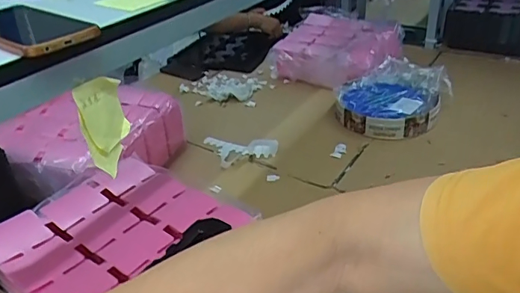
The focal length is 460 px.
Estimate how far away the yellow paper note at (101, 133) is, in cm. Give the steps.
Edge pixels: (91, 79), (115, 177)
Physical size ~ 10.1 cm
Size in the image = sqrt((115 - 91)**2 + (177 - 79)**2) = 101 px
Depth = focal length * physical size / size in the image = 460 * 10.1 / 101 = 46.0 cm
